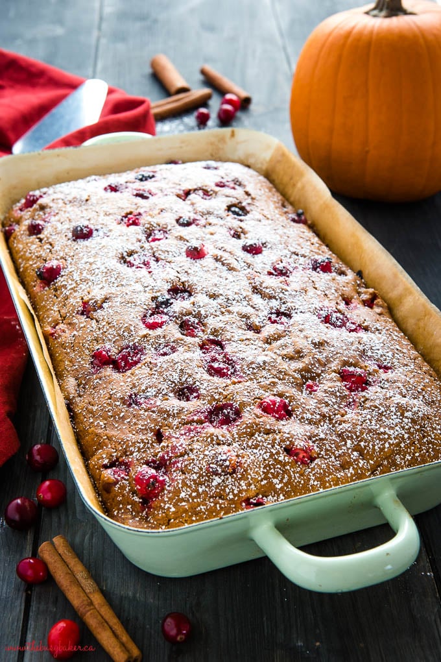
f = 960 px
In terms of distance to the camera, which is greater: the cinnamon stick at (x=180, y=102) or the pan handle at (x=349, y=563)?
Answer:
cinnamon stick
